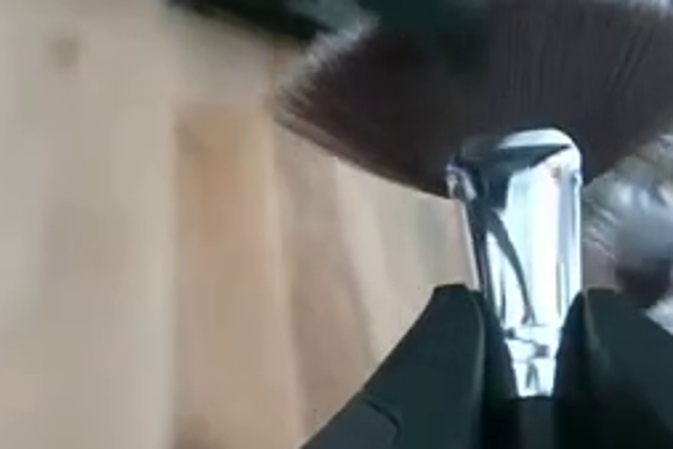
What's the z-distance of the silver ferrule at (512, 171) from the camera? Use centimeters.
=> 10.8 cm.
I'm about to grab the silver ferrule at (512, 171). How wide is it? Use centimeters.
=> 1.3 cm.
